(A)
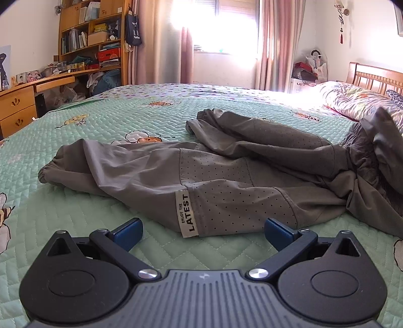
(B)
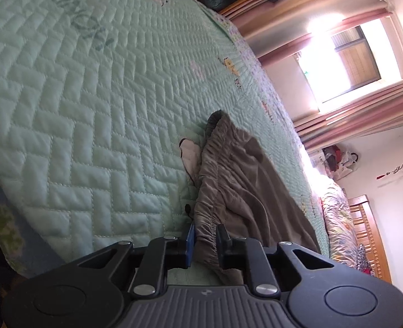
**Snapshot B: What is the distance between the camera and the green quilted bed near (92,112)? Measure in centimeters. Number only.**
13.6

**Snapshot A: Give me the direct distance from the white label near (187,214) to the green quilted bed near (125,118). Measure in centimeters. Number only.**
41.9

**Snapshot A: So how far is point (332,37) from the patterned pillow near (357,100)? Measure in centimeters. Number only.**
154.8

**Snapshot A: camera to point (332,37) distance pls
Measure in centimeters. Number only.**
144.5

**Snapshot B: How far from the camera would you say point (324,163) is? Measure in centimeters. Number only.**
228.6

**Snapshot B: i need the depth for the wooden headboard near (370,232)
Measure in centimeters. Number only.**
141.9

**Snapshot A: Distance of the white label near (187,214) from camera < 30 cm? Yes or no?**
Yes

